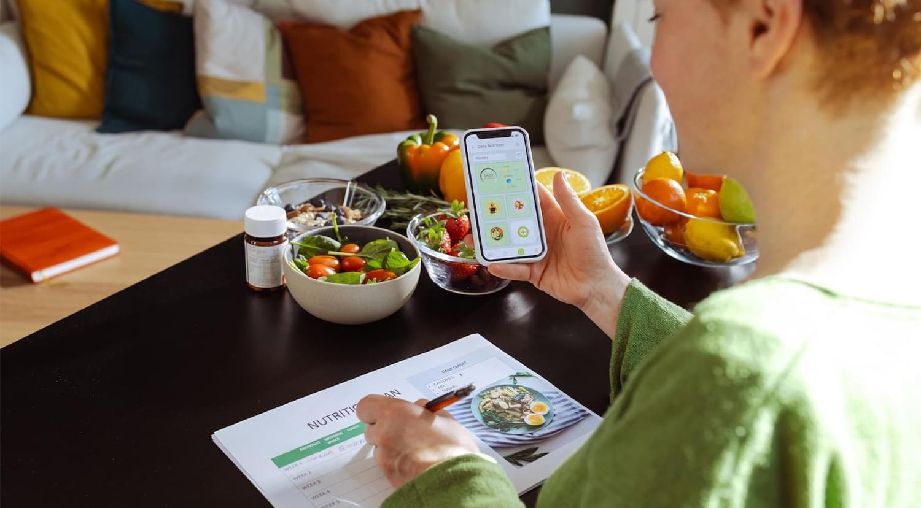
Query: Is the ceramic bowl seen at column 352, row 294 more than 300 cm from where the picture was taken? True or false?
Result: false
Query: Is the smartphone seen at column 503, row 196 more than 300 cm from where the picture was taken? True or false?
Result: false
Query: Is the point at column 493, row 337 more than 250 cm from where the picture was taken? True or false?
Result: false
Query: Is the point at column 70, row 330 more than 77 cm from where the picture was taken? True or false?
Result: true
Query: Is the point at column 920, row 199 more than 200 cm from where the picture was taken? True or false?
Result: false
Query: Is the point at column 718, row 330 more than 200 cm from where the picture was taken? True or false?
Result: false
